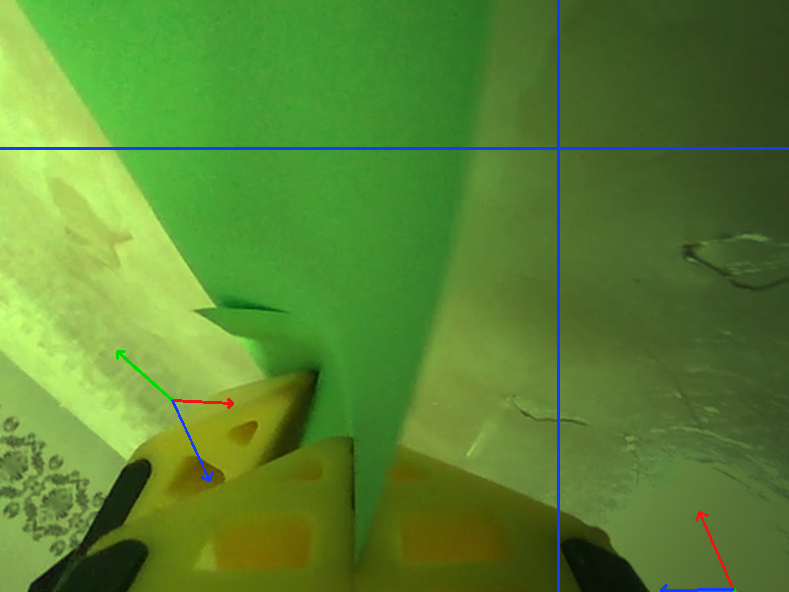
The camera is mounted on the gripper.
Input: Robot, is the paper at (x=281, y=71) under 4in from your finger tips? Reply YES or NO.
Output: YES
